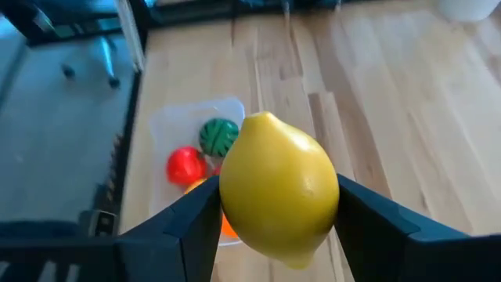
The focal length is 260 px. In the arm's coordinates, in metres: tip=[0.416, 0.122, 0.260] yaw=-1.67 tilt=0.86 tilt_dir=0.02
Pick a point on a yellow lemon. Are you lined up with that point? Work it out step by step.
Yellow lemon: pixel (279, 187)
Going straight down, the gripper lands at: (277, 184)
Offset right in the picture ≈ 0.001 m
Offset up in the picture ≈ -0.010 m
Picture right, in the arm's axes = (cos(yaw), sin(yaw)) = (cos(-1.67), sin(-1.67)) = (-0.099, -0.995)
Picture up, in the arm's axes = (-sin(yaw), cos(yaw)) = (0.995, -0.099)
Move = offset right · picture right + offset up · picture up = 0.001 · (-0.099, -0.995) + (-0.010) · (0.995, -0.099) = (-0.010, 0.000) m
Goal = tip + move = (0.416, 0.122) + (-0.010, 0.000) = (0.406, 0.122) m
Length of the move = √((-0.010)² + 0.000²) = 0.010 m
Lined up (within 0.02 m)? 0.010 < 0.02, so yes
